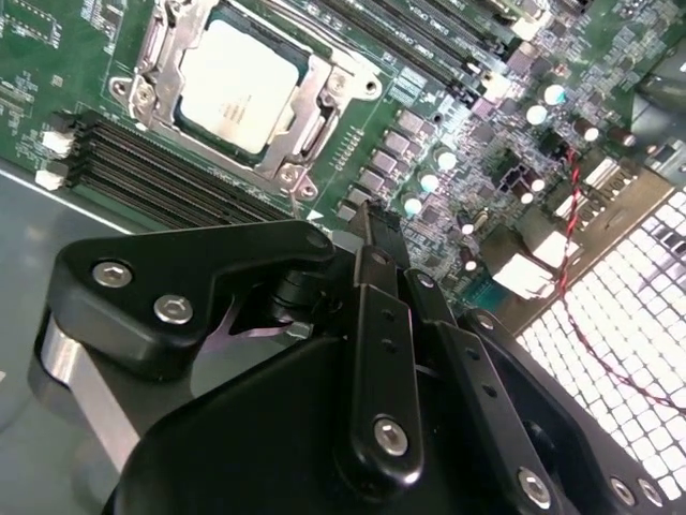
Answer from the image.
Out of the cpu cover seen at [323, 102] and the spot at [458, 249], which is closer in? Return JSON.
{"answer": "cpu cover seen at [323, 102]"}

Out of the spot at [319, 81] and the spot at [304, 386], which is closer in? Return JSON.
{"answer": "spot at [304, 386]"}

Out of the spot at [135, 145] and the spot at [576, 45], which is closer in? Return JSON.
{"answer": "spot at [576, 45]"}

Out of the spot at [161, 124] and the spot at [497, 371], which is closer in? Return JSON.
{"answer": "spot at [497, 371]"}

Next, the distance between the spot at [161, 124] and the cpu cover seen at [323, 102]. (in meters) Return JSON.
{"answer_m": 0.07}

